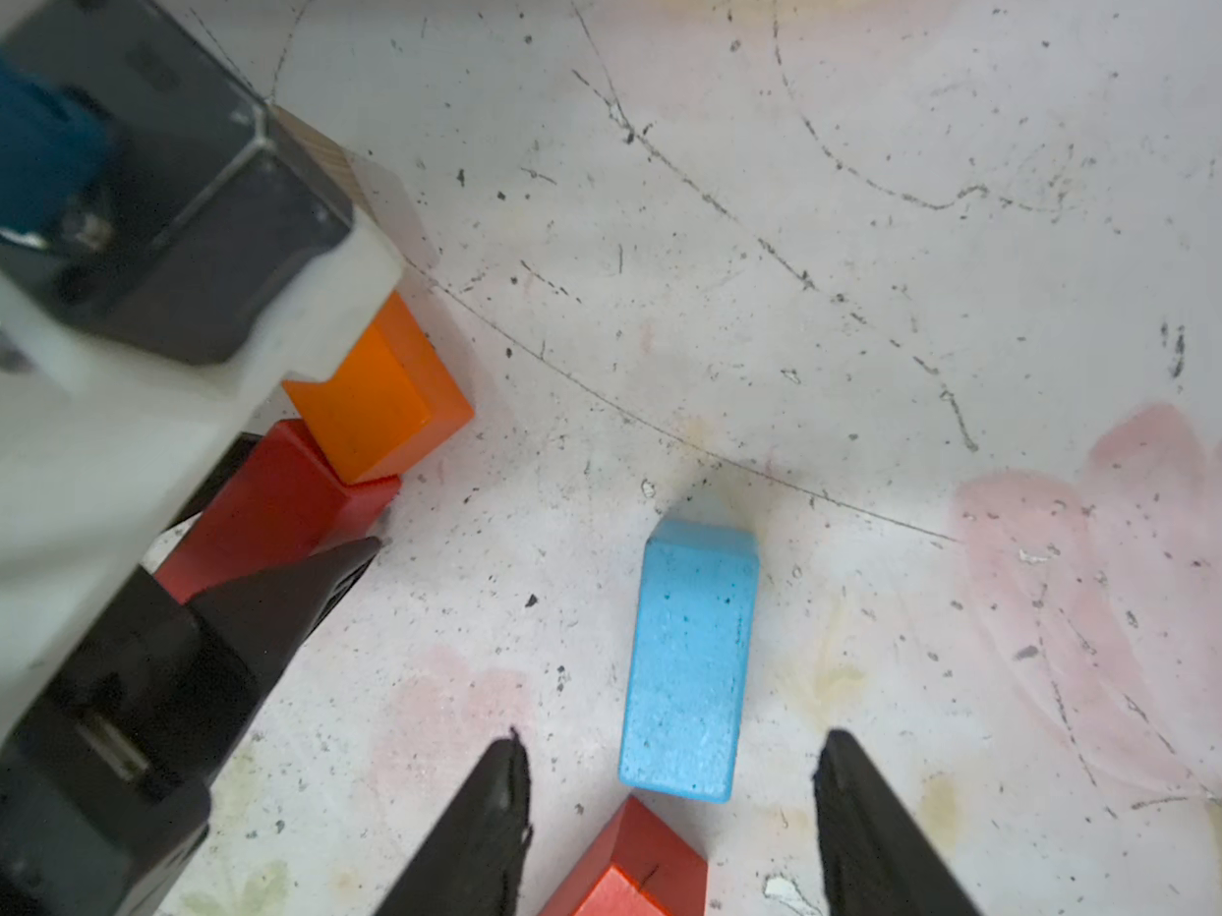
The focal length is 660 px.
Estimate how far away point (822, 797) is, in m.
0.094
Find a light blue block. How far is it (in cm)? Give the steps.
Pixel: (702, 560)
Opposite edges: (633, 653), (746, 666)
Size in the image = sqrt((746 - 633)^2 + (666 - 653)^2) = 114 px
Physical size: about 2.8 cm
Depth = focal length * physical size / size in the image = 660 * 2.8 / 114 = 16.2 cm
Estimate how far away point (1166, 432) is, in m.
0.179
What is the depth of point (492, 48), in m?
0.199
